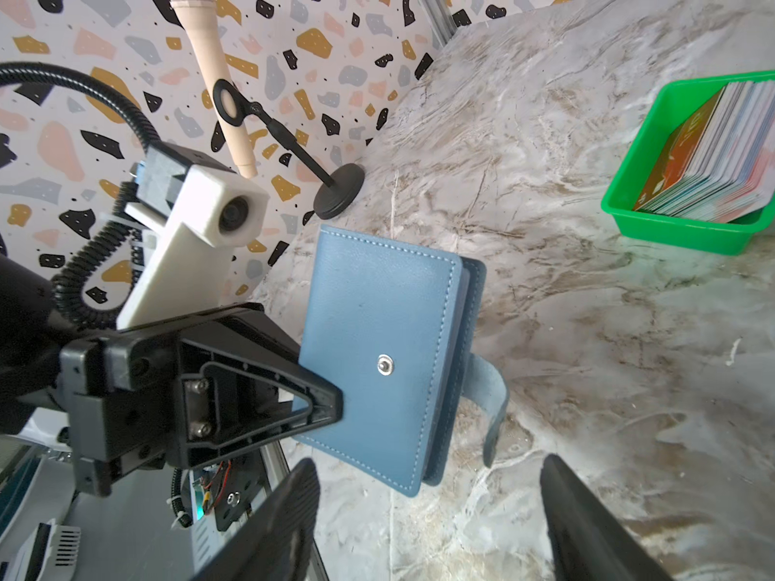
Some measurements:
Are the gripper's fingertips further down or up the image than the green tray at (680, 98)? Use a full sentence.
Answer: The gripper's fingertips are further down in the image.
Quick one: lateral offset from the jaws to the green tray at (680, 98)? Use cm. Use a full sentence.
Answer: With respect to the gripper tips, the lateral displacement of the green tray at (680, 98) is 20.6 centimeters right.
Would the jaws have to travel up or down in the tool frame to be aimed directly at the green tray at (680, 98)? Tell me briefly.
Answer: It's up.
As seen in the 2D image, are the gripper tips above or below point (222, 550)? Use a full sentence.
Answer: The gripper tips appear above point (222, 550) in the 2D image.
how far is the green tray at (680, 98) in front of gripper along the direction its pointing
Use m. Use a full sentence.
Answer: The forward distance from the fingertips along the tool axis to the green tray at (680, 98) is 0.248 meters.
